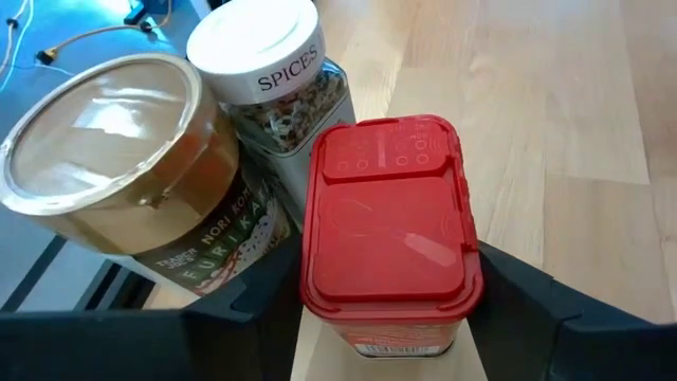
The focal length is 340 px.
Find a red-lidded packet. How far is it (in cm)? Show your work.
Location: (390, 229)
Endpoints: (304, 236), (476, 236)
Size in pixels = 476 - 304 = 172 px
Physical size ≈ 4.7 cm
Depth = focal length * physical size / size in pixels = 340 * 4.7 / 172 = 9.3 cm
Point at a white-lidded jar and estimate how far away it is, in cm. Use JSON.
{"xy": [268, 53], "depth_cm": 10.3}
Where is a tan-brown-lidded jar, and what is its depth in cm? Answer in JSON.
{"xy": [106, 133], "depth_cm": 9.1}
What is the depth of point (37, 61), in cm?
215.3
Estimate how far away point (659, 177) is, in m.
0.170
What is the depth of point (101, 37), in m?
2.209
